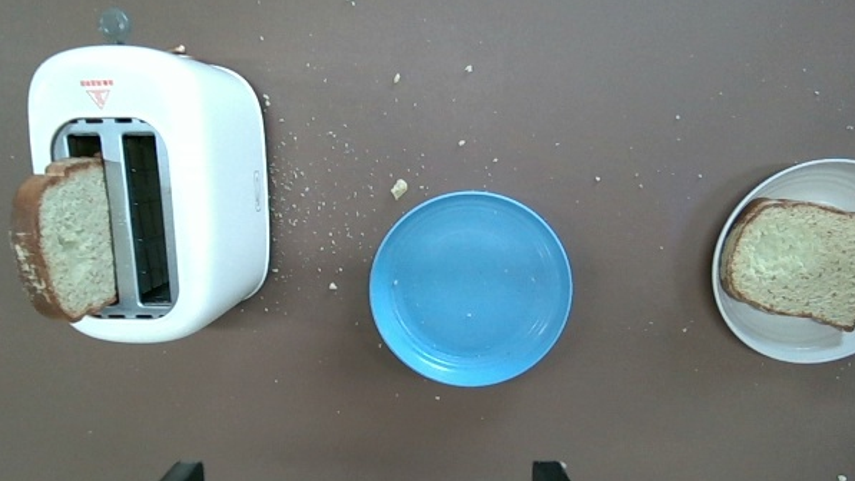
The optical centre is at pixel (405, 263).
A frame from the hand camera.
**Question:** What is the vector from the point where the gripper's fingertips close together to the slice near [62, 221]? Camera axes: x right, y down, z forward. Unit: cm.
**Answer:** (-21.4, -9.0, 19.6)

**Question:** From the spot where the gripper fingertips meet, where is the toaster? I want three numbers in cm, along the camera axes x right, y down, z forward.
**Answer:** (-15.4, -16.3, 22.7)

